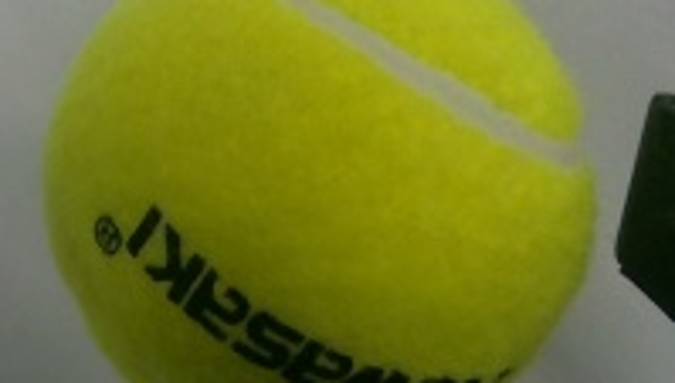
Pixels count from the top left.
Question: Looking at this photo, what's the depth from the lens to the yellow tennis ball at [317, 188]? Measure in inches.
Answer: 2.6

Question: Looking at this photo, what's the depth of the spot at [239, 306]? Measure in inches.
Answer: 2.7

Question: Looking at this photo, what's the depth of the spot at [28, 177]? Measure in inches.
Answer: 4.9

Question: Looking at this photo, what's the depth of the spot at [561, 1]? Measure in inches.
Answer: 5.4

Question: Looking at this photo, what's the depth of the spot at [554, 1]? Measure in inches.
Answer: 5.4

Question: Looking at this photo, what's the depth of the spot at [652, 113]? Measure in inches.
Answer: 3.6

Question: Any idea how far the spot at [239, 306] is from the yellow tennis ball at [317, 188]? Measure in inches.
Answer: 0.5

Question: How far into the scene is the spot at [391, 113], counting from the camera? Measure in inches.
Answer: 2.7

